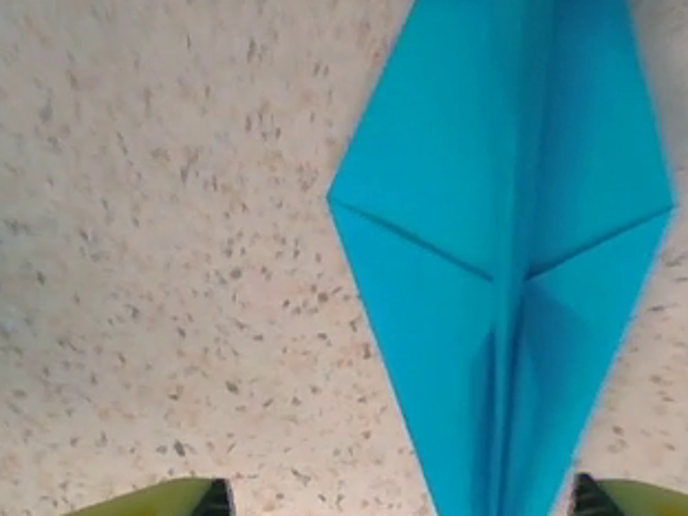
**From where this photo was taken, how far away is the speckled tabletop at pixel (x=16, y=104)? Round it. Say it as you would aloud.**
Twenty-nine centimetres.

**Give me the depth of the surface at (x=506, y=510). Round it. Say it as you would aloud.**
Twenty-four centimetres.

**Which sits further from the lens, the surface at (x=177, y=170) or the surface at (x=488, y=358)?**
The surface at (x=177, y=170).

**Let me check the distance from the surface at (x=488, y=358) to the speckled tabletop at pixel (x=16, y=104). Round it. Say it as you would aloud.**
Eighteen centimetres.

